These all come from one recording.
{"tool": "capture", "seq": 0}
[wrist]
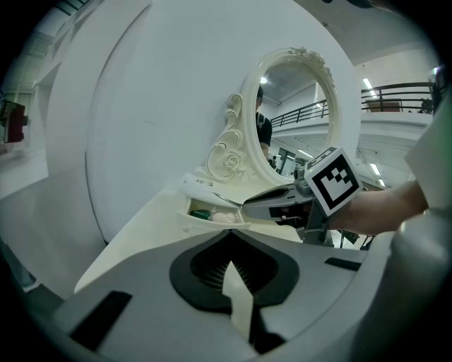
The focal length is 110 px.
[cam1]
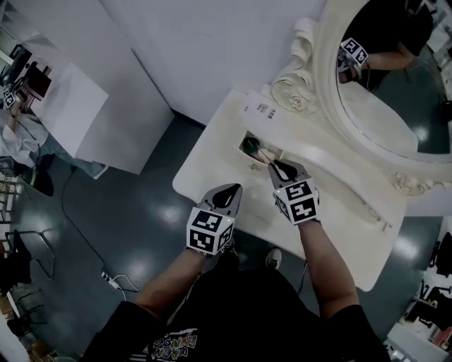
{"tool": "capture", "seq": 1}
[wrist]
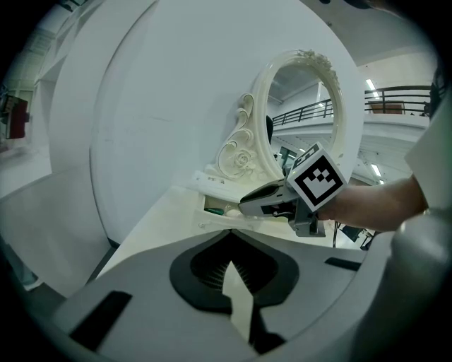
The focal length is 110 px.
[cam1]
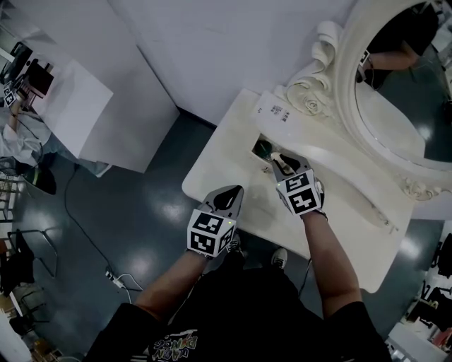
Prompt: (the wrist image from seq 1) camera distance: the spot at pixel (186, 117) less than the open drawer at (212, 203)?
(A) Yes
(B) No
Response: B

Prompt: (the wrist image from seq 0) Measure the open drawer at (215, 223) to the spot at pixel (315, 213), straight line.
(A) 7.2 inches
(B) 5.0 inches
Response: A

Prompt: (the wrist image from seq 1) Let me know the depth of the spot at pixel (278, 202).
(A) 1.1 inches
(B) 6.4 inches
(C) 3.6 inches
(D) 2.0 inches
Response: B

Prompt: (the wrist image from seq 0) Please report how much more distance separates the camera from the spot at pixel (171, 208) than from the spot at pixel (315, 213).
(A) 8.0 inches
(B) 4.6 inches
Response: A

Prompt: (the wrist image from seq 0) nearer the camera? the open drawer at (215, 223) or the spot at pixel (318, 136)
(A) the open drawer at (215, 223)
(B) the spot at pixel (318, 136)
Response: A

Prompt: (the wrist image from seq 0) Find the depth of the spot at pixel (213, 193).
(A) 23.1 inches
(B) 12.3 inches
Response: B

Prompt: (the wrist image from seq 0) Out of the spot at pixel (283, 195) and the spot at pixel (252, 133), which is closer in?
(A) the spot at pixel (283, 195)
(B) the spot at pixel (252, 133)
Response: A

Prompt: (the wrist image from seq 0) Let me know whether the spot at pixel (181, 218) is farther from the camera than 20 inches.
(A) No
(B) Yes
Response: A

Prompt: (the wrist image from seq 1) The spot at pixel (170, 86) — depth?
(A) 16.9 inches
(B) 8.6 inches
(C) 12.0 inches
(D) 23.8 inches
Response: C

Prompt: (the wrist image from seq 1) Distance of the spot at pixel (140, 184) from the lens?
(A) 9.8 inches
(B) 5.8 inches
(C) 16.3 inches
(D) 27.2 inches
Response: C

